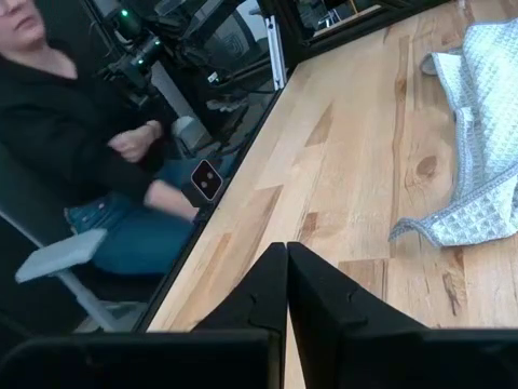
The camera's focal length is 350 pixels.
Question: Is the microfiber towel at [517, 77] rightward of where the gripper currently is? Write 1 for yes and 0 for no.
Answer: 1

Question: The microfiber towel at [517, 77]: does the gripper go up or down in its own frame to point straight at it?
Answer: Up.

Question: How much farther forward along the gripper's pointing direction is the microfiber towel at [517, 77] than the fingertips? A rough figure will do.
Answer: 24 centimeters.

